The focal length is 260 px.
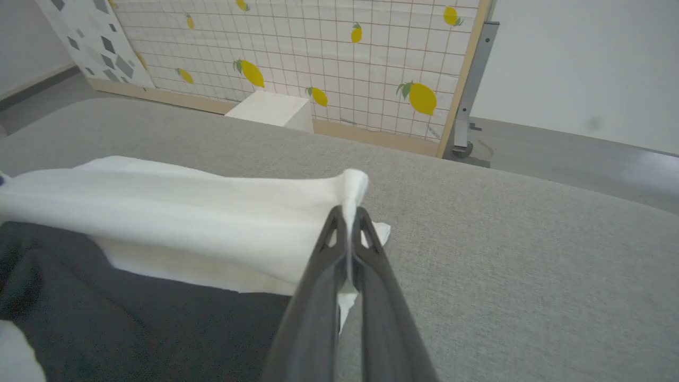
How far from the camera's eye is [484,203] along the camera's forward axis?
0.887ft

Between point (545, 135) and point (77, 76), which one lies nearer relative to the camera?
point (545, 135)

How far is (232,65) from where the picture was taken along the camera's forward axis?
91.9 cm

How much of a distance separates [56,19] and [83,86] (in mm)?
409

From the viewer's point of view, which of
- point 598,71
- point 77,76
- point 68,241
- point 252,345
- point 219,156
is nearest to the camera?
point 252,345

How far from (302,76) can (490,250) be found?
78.7 cm

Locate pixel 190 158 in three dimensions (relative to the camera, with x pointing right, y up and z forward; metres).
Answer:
(-0.190, 0.040, 0.332)

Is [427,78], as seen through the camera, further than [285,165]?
Yes

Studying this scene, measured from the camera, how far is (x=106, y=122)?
425 millimetres

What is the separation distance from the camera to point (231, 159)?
0.329 metres

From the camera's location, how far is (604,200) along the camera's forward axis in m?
0.280

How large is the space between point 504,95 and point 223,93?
1011 millimetres

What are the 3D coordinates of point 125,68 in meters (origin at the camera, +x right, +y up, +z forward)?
(-0.970, 0.555, 1.148)

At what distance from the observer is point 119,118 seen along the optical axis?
1.427ft

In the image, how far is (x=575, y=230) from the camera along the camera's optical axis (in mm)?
246

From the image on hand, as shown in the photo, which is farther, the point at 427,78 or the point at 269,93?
the point at 269,93

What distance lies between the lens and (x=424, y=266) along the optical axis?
21.8cm

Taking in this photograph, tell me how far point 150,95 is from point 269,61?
764mm

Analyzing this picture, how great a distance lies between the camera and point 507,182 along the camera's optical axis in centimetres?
29.9

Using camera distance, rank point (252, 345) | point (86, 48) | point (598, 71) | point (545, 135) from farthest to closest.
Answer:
point (86, 48), point (545, 135), point (598, 71), point (252, 345)

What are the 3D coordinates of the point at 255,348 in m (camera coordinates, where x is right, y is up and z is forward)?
(-0.054, -0.103, 0.169)

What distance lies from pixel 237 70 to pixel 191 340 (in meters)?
0.954

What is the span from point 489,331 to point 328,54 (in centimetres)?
77.4
